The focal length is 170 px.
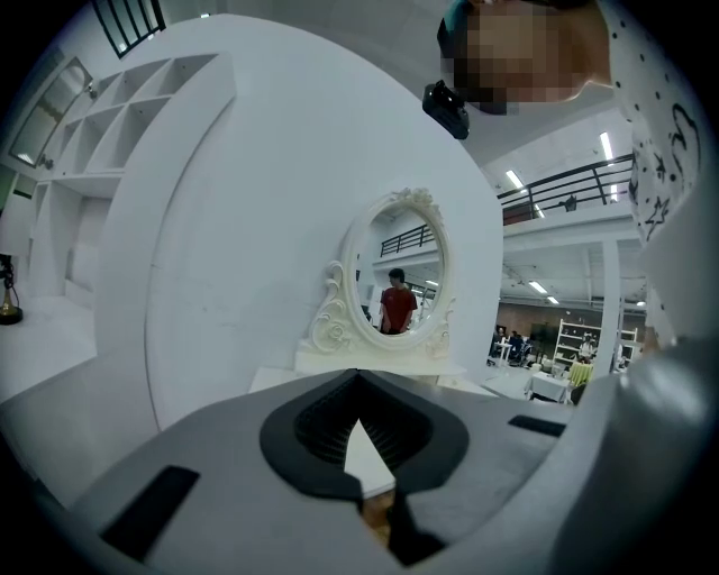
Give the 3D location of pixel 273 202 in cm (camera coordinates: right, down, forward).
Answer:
(-30.7, -30.8, 53.9)

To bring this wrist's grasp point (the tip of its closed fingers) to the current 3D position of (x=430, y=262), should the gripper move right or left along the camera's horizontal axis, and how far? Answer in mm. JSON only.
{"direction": "right", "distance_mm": 338}

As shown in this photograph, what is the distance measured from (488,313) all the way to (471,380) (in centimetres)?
45.9

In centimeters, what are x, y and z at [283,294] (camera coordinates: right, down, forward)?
(-26.2, 2.4, 56.4)

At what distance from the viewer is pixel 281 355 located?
1.847ft

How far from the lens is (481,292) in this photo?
0.920 meters

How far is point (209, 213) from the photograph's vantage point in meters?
0.464

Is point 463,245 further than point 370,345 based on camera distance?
Yes

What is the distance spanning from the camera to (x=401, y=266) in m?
0.719

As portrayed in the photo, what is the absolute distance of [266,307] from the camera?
54.6 centimetres

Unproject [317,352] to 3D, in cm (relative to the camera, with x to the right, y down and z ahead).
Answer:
(-14.3, 22.4, 56.1)

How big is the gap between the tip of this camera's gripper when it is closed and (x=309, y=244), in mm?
552

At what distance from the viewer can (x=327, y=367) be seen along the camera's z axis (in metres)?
0.485

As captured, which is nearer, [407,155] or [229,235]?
[229,235]

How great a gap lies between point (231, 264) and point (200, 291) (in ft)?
0.505

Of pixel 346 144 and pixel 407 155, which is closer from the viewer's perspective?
pixel 346 144

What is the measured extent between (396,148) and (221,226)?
2.764 feet

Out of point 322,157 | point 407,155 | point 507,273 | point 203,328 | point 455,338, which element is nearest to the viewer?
point 203,328

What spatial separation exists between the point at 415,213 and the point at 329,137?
0.512m

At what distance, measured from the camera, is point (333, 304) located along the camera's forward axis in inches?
22.74

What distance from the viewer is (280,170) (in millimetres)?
537

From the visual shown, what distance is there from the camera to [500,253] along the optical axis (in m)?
1.031

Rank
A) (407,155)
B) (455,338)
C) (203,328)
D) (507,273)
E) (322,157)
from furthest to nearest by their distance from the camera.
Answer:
1. (507,273)
2. (455,338)
3. (407,155)
4. (322,157)
5. (203,328)

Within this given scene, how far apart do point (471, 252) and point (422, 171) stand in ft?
1.728

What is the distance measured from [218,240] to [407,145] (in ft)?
3.185

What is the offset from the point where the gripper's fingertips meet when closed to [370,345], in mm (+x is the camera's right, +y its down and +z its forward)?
(36, 167, 520)

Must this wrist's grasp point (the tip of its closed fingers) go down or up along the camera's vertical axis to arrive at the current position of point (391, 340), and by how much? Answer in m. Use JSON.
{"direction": "down", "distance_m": 0.159}
